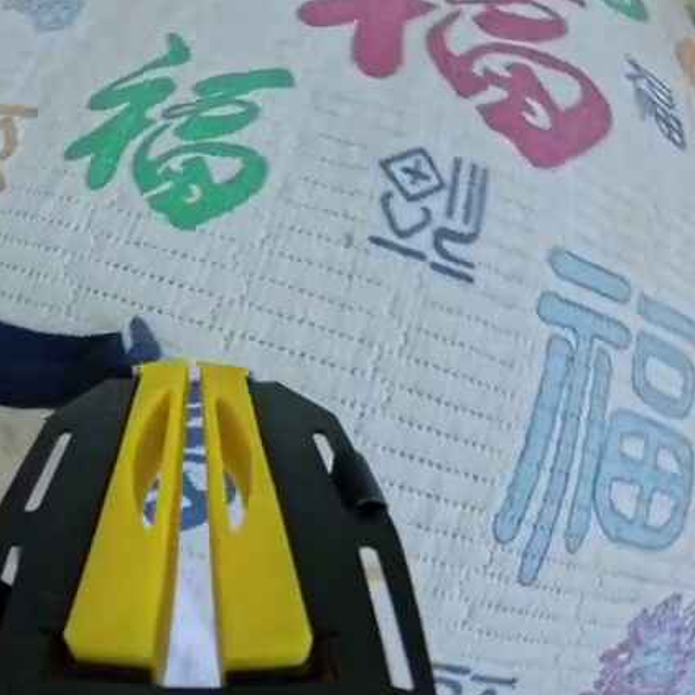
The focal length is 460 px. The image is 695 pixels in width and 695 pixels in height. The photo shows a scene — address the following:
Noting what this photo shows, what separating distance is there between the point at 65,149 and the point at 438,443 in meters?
0.210

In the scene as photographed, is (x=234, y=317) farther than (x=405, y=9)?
No

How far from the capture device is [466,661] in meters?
0.175

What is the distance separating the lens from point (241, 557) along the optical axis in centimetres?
6.7

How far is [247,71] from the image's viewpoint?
0.199 meters

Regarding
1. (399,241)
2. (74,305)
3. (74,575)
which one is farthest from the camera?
(399,241)

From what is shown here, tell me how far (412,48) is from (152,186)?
0.510ft

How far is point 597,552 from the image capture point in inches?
7.75

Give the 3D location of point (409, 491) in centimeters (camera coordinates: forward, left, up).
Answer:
(18.0, -2.6, -5.6)

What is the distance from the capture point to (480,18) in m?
0.239

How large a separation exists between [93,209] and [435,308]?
0.151 m

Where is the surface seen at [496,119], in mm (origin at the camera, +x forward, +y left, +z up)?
(223, -82, 114)

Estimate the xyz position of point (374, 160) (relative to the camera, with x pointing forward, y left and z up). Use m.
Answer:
(0.202, -0.015, 0.083)

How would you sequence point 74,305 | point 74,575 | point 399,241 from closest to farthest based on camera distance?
1. point 74,575
2. point 74,305
3. point 399,241

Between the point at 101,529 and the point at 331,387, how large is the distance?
12.1 cm

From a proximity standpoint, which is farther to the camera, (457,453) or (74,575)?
(457,453)

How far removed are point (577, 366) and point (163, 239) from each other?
19.1 cm

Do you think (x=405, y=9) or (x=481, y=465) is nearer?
(x=481, y=465)

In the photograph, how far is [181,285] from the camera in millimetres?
175

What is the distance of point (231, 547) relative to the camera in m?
0.068

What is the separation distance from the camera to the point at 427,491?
18.2 cm

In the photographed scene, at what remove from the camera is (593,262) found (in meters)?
0.221

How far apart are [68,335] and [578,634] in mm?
270
